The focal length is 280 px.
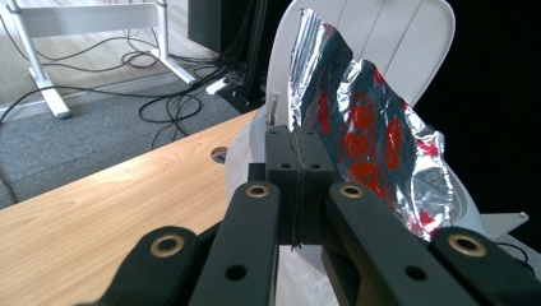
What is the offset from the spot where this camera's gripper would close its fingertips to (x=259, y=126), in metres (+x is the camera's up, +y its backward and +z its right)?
(0.019, -0.142, -0.014)

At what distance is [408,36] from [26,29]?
1784mm

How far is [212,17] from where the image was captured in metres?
1.77

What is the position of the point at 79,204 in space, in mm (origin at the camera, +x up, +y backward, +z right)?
(-79, -421, -292)

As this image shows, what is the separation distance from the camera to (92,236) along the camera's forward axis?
1.283 ft

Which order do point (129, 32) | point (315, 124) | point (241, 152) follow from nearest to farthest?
1. point (315, 124)
2. point (241, 152)
3. point (129, 32)

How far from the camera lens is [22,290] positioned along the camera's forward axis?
1.081ft

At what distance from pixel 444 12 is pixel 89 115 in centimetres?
163.8

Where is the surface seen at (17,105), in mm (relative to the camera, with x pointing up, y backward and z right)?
(242, -1381, -1272)

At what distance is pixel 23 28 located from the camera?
1.33m

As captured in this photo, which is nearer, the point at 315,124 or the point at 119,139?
the point at 315,124

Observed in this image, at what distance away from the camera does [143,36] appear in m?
2.16

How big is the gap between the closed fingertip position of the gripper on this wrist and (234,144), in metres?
0.17

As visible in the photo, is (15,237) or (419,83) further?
(15,237)

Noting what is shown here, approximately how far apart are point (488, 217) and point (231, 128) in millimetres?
484

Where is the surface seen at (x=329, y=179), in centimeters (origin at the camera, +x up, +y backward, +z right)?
(-0.8, -8.8, 1.9)

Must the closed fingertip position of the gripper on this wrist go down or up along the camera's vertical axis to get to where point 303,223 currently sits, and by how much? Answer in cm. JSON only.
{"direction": "down", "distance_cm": 2.8}

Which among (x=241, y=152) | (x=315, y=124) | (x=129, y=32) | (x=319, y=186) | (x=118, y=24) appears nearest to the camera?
(x=319, y=186)

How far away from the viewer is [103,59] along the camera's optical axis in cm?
185.1

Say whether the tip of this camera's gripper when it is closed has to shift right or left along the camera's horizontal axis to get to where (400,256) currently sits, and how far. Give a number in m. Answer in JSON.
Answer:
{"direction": "right", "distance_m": 0.021}

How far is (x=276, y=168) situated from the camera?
8.7cm

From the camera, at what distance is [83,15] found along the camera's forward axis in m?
1.50

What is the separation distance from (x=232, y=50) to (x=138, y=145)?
92.9cm

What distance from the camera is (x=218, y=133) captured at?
609mm

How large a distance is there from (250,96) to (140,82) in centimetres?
70.1

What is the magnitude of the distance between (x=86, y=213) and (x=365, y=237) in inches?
18.42
